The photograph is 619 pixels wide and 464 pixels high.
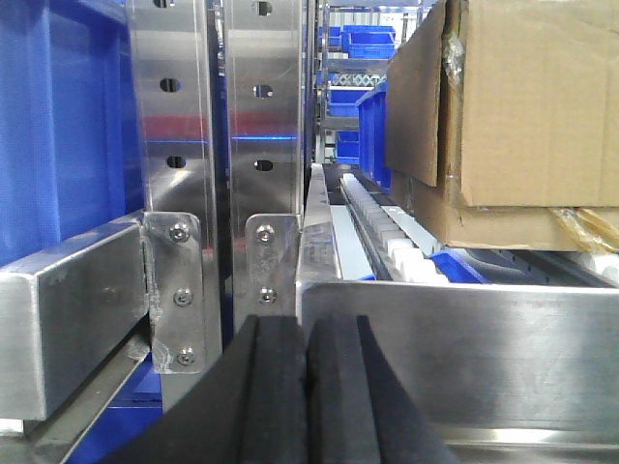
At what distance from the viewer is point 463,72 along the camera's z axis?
1.101ft

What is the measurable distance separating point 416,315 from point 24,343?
17.7cm

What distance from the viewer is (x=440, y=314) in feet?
0.665

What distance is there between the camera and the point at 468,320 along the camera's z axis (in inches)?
8.01

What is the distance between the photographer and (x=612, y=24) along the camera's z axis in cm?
32.1

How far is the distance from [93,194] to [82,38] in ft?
0.334

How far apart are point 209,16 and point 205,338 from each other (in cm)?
21.9

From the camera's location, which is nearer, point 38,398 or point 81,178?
point 38,398

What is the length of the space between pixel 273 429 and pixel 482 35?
0.320 meters

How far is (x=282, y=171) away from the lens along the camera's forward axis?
0.316m

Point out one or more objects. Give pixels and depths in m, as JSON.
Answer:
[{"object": "steel lip", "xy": [484, 359], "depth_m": 0.206}]

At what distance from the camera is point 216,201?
1.061ft

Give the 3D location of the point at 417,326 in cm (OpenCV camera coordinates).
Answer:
(5.0, 4.9, 20.3)

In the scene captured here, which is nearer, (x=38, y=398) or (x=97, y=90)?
(x=38, y=398)

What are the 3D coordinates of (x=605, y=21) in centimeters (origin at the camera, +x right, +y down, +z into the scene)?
(20.5, -12.7, 32.1)

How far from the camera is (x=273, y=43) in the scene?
0.957 feet

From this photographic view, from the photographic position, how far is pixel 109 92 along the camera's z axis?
34.8 centimetres

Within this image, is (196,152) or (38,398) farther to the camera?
(196,152)
